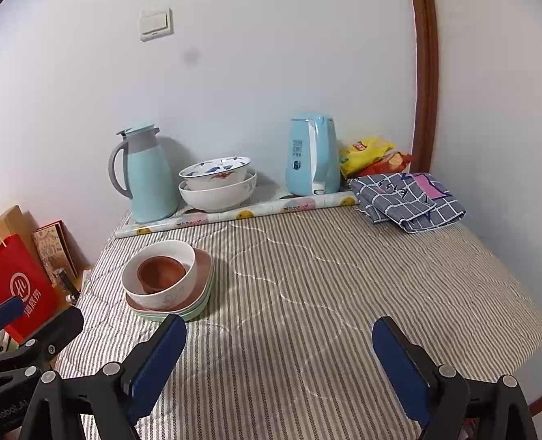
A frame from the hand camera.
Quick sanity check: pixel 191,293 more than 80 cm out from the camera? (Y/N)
N.
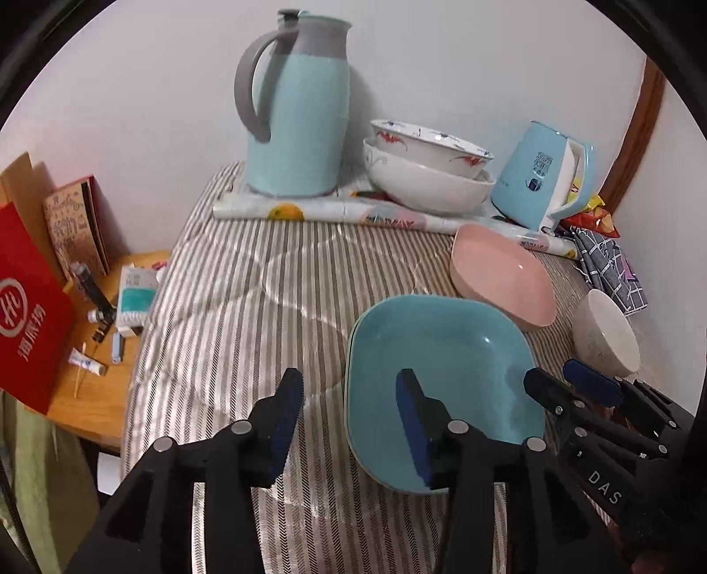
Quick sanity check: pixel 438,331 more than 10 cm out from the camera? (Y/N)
Y.
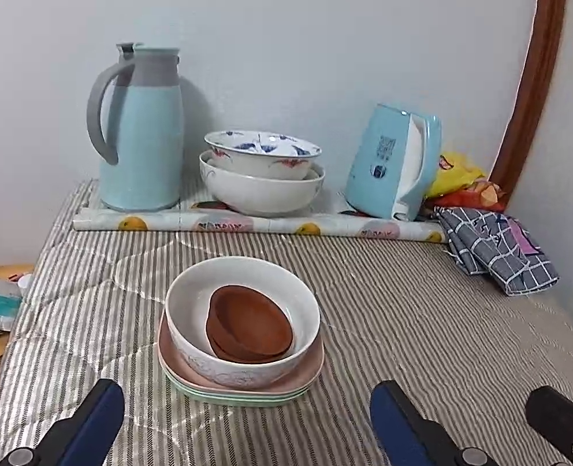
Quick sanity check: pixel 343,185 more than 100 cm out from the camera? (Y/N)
N.
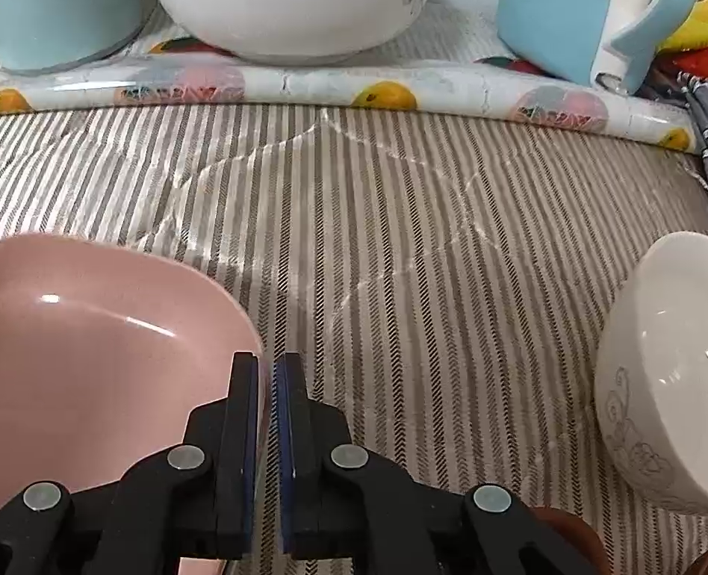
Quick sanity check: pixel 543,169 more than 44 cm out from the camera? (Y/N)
N.
